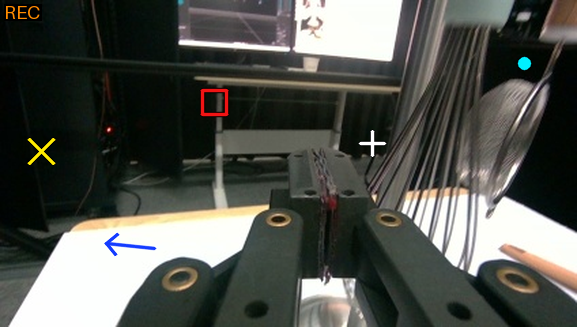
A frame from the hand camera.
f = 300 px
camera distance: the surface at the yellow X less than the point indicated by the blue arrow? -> No
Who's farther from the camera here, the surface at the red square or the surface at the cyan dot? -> surface at the red square
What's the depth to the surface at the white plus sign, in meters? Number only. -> 2.34
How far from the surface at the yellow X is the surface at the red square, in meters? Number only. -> 0.81
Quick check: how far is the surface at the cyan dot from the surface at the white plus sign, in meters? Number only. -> 1.21
